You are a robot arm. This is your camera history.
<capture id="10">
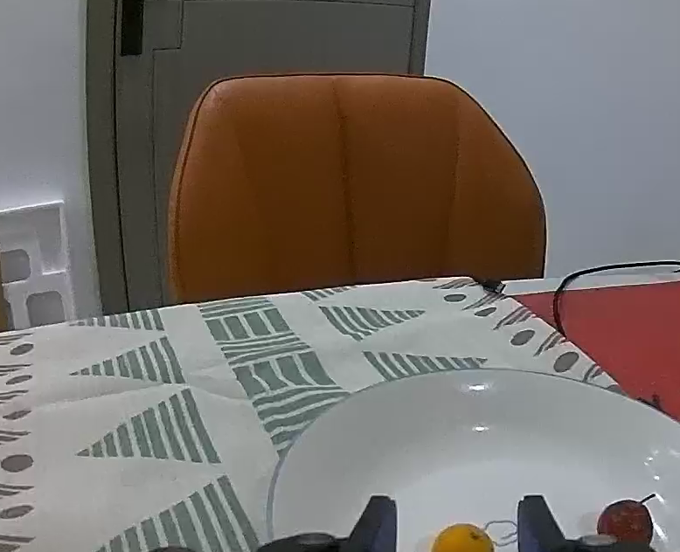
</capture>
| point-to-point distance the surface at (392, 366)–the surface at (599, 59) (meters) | 0.92 |
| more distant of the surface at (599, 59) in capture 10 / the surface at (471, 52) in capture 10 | surface at (471, 52) in capture 10 |
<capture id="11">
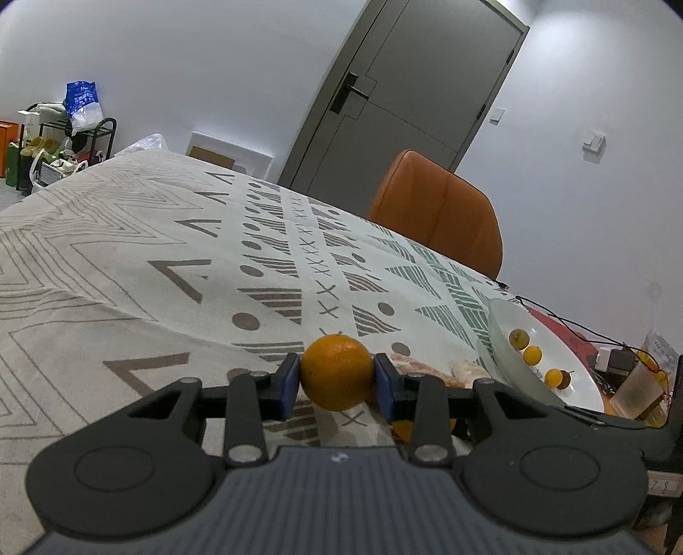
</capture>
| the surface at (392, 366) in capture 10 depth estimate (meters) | 0.41 |
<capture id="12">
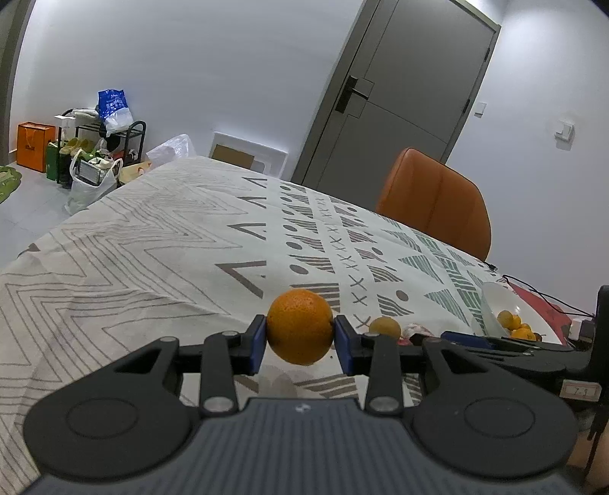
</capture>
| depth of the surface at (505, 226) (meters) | 1.07 |
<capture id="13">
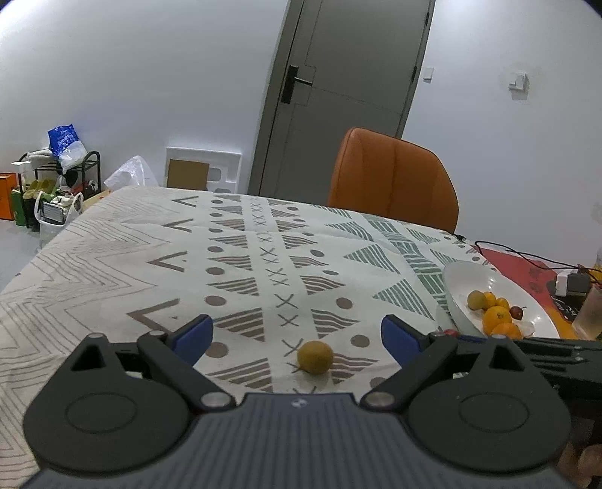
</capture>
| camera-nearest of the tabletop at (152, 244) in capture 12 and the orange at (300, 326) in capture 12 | orange |
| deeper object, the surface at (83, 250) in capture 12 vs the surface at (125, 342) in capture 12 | surface at (83, 250) in capture 12 |
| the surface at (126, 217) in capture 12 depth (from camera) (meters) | 0.24 |
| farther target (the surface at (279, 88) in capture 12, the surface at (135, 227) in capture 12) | surface at (279, 88) in capture 12 |
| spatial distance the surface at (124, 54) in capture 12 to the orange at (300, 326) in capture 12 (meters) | 2.04 |
